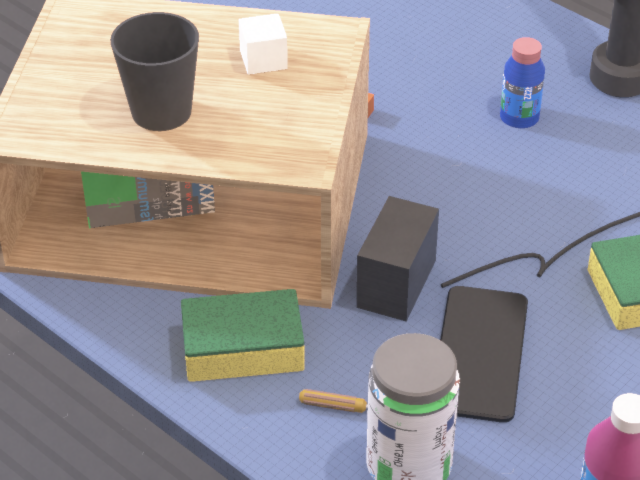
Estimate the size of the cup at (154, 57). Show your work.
Real size ≈ 10.9 cm
Edges: (154, 12), (154, 130)
Size in the image = 130 - 12 = 118 px
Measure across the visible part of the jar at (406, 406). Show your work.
Real size ≈ 7.3 cm
Edges: (368, 405), (456, 408)
Size in the image = √((456 - 368)² + (408 - 405)²) = 88 px
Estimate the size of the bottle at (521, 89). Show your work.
Real size ≈ 10.2 cm
Edges: (518, 127), (527, 37)
Size in the image = √((527 - 518)² + (127 - 37)²) = 90 px
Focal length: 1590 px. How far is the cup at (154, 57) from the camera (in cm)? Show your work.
Distance = focal length × real size / size in the image = 1590 × 10.9 / 118 = 146.9 cm
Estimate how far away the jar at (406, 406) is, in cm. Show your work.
Distance = focal length × real size / size in the image = 1590 × 7.3 / 88 = 131.9 cm
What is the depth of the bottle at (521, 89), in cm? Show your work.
Distance = focal length × real size / size in the image = 1590 × 10.2 / 90 = 180.2 cm
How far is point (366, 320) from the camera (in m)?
1.528
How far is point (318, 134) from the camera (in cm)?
148.7
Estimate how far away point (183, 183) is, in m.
1.589
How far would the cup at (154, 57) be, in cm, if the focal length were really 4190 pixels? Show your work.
Distance = focal length × real size / size in the image = 4190 × 10.9 / 118 = 387.0 cm
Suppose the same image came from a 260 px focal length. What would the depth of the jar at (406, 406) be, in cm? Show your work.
Distance = focal length × real size / size in the image = 260 × 7.3 / 88 = 21.6 cm
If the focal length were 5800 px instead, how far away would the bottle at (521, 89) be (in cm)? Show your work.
Distance = focal length × real size / size in the image = 5800 × 10.2 / 90 = 657.3 cm
